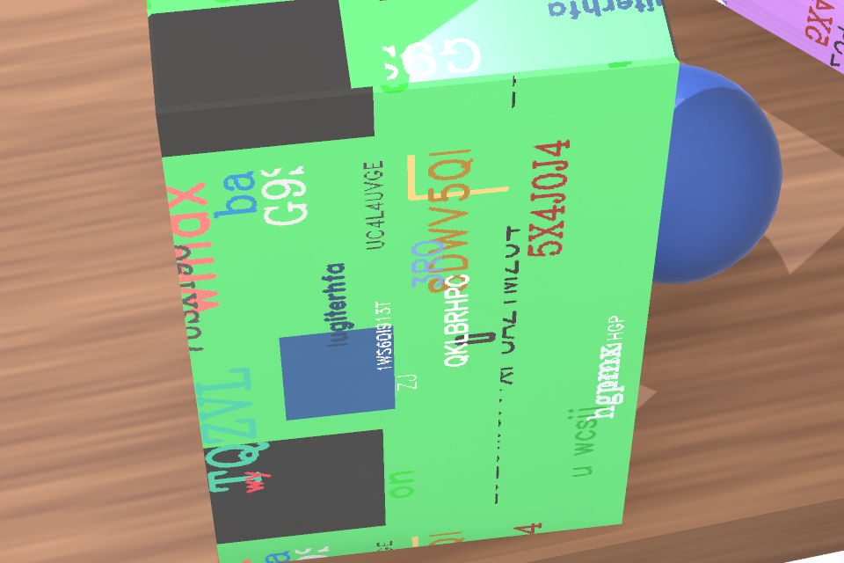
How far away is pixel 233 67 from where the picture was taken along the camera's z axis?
1.397ft

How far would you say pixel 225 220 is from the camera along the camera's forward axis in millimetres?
447

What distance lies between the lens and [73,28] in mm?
647

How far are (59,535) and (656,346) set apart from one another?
149mm

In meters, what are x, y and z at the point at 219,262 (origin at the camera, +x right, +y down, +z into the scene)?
(-0.038, -0.004, 0.457)

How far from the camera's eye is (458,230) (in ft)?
1.505

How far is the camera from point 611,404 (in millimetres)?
515

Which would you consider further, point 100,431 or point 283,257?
point 100,431

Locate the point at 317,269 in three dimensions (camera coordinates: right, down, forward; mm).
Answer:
(-20, -2, 463)

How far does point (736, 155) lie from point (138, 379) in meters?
0.151

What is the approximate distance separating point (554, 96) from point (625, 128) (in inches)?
0.69

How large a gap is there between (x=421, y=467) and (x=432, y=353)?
0.143 feet

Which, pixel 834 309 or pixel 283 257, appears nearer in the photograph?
pixel 283 257

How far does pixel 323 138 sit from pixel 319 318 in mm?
55

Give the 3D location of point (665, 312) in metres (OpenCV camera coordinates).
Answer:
(0.059, 0.008, 0.593)

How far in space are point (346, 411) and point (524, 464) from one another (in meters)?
0.048

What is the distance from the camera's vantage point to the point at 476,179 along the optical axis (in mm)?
447

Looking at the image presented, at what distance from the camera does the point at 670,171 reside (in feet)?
1.830

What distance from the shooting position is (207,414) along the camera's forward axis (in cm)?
49.9

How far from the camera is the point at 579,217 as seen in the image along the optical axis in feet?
1.510
